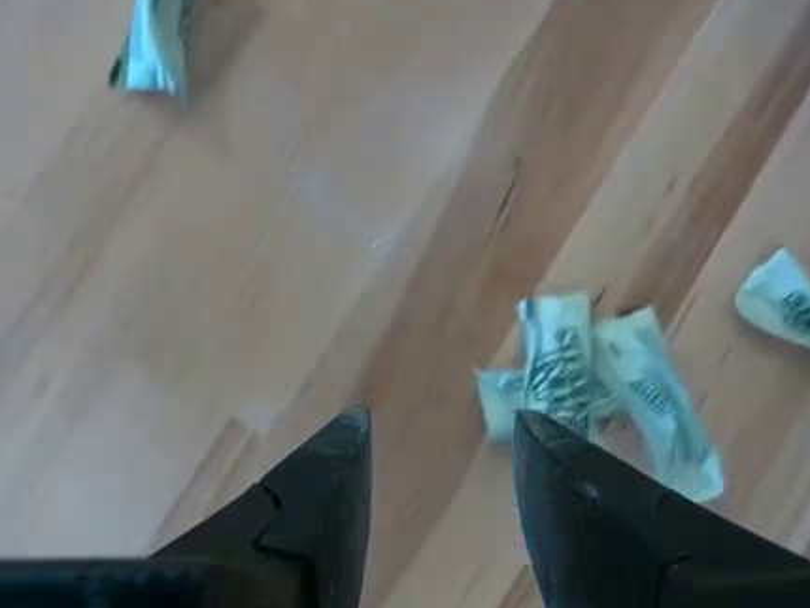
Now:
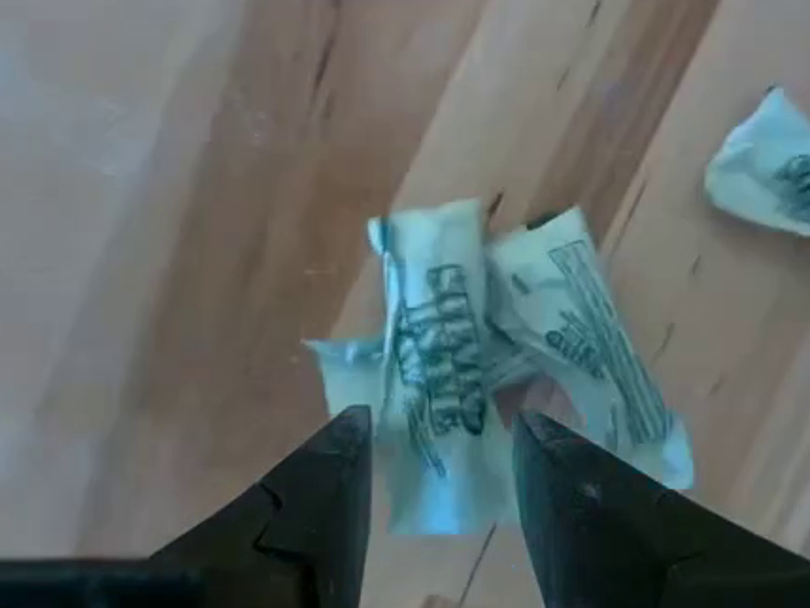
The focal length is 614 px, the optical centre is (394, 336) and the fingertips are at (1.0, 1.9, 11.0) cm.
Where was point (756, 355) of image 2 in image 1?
[763, 422]
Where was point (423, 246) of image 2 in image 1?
[552, 317]
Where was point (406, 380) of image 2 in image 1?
[538, 399]
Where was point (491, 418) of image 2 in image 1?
[593, 434]
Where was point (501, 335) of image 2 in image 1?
[599, 381]
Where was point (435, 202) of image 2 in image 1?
[562, 292]
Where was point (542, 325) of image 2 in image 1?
[628, 376]
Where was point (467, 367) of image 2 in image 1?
[579, 393]
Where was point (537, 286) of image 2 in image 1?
[625, 351]
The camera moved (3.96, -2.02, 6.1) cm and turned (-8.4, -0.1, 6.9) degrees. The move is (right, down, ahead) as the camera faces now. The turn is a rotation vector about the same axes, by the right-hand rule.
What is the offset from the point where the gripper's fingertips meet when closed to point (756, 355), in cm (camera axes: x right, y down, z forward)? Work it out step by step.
In image 1: (763, 422)
Lens distortion: small
Corrected for the turn = (763, 422) rotated by (8.4, 0.1, -6.9) degrees = (765, 287)
Parallax in y = 287 - 355 = -68 px
Pixels from centre = 287 - 336 = -49 px
Depth = (focal length * move down - pixels from centre * move ahead) / parallax = (614 * (-2.02) - (-49) * 6.1) / (-68) = (-1240.28 - (-298.9)) / (-68) = -941.38 / (-68) = 13.8 cm
Right of the camera = (x - centre x) * depth / focal length = (756 - 394) * 13.8 / 614 = 8.1 cm
Down from the camera = (y - centre y) * depth / focal length = (355 - 336) * 13.8 / 614 = 0.4 cm
Offset = (right, down, depth) - fingertips = (8.1, 0.4, 13.8) - (1.0, 1.9, 11.0) = (7.1, -1.5, 2.8) cm
Would closing now pinch that exact spot? no
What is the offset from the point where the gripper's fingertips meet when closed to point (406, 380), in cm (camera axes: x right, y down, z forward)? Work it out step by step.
In image 1: (538, 399)
Lens distortion: small
Corrected for the turn = (538, 399) rotated by (8.4, 0.1, -6.9) degrees = (540, 291)
Parallax in x = 540 - 406 = 134 px
Pixels from centre = 540 - 394 = 146 px
Depth = (focal length * move right - pixels from centre * move ahead) / parallax = (614 * 3.96 - 146 * 6.1) / 134 = (2431.44 - 890.6) / 134 = 1540.84 / 134 = 11.5 cm
Right of the camera = (x - centre x) * depth / focal length = (406 - 394) * 11.5 / 614 = 0.2 cm
Down from the camera = (y - centre y) * depth / focal length = (380 - 336) * 11.5 / 614 = 0.8 cm
Offset = (right, down, depth) - fingertips = (0.2, 0.8, 11.5) - (1.0, 1.9, 11.0) = (-0.8, -1.1, 0.5) cm
Would closing now pinch that exact spot? maybe
